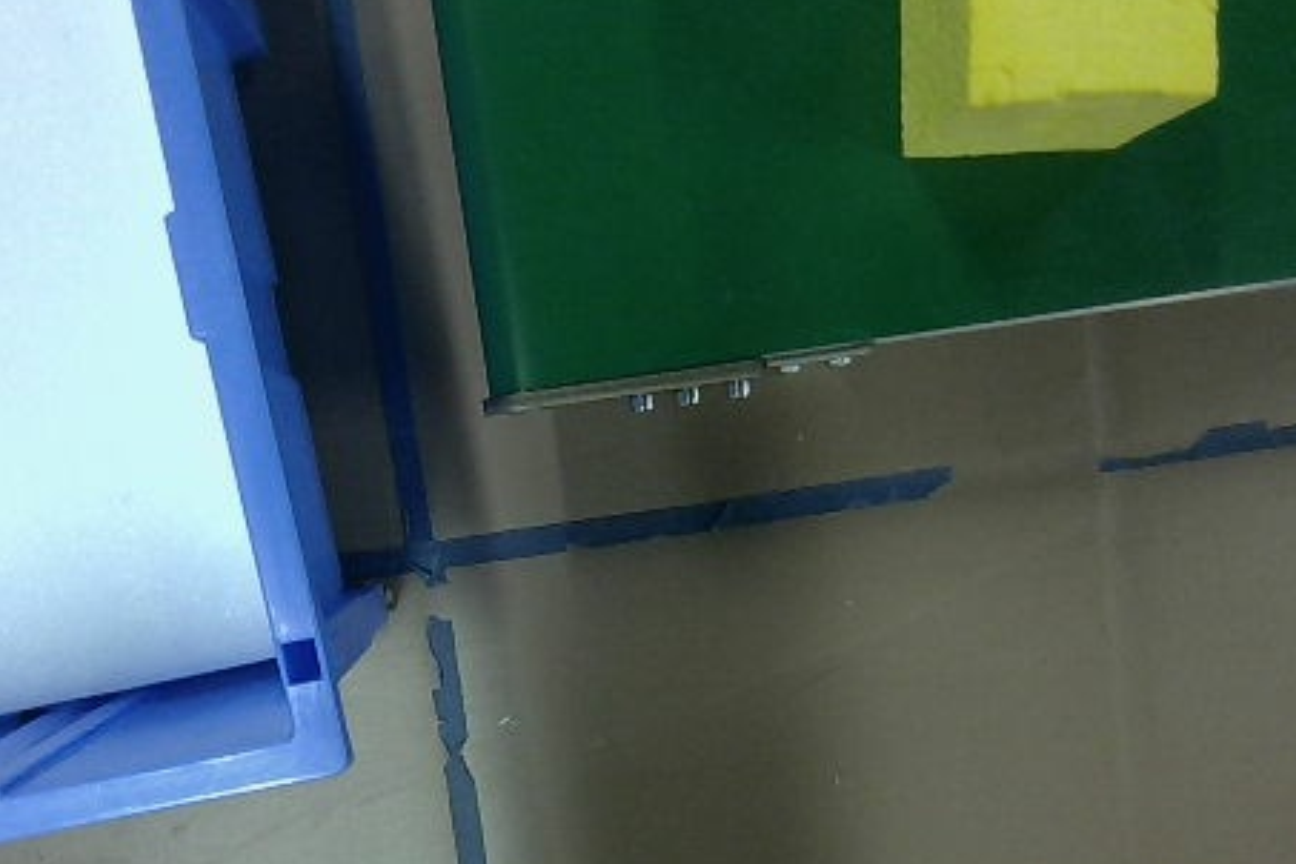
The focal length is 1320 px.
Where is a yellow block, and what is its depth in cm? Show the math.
Location: (1042, 44)
Edge pixels: (902, 47), (1217, 47)
Apparent size = 1217 − 902 = 315 px
True size ≈ 8.0 cm
Depth = focal length × true size ÷ apparent size = 1320 × 8.0 ÷ 315 = 33.5 cm
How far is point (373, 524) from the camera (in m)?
0.461
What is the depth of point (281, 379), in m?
0.429
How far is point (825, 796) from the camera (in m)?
0.475
